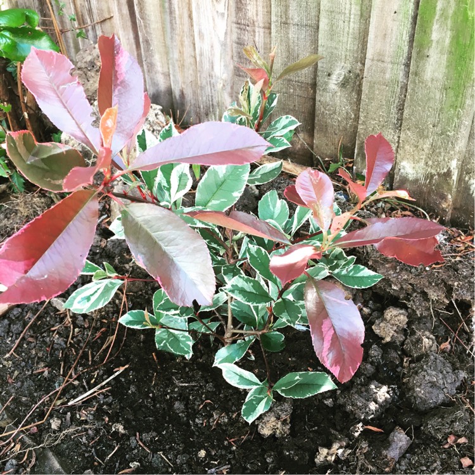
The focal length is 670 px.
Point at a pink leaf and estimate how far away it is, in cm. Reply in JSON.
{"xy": [206, 147], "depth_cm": 48.2}
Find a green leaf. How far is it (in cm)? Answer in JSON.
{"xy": [303, 384], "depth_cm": 63.4}
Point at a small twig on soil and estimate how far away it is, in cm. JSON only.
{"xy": [97, 386], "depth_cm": 69.6}
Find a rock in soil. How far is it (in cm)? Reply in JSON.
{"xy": [431, 382], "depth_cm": 67.0}
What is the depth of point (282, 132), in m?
0.656
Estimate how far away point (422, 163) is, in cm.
81.3
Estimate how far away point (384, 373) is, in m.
0.693
